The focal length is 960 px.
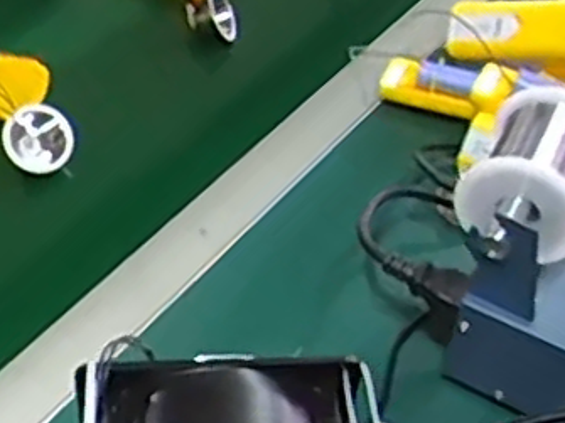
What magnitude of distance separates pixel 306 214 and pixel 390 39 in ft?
0.567

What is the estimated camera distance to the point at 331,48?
1346 millimetres

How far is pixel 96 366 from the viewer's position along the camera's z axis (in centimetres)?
39.2

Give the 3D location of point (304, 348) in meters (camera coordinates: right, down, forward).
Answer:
(0.014, 0.086, 0.605)

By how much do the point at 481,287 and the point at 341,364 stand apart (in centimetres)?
11.4

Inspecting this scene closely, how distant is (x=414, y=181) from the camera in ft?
1.945

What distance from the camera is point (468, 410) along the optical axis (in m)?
0.526

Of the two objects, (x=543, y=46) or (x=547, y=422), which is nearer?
(x=547, y=422)

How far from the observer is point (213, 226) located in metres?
0.598

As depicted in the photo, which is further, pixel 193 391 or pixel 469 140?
pixel 469 140

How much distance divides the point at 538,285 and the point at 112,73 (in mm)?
537

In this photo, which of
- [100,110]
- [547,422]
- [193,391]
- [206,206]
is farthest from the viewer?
[100,110]

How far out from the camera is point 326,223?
612 mm

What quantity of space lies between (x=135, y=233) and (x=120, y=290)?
0.483m

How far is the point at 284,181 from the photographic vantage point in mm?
606

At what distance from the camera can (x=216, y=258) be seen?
59.9cm

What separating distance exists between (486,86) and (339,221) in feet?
0.424

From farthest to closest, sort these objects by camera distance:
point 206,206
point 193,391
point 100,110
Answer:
point 100,110 → point 206,206 → point 193,391

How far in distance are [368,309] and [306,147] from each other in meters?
0.114

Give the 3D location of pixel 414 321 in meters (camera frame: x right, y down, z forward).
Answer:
(0.076, 0.063, 0.555)

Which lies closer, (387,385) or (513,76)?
(387,385)

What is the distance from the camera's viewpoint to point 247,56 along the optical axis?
4.449 ft

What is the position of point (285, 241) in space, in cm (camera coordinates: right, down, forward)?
(0.2, 1.9, 61.1)
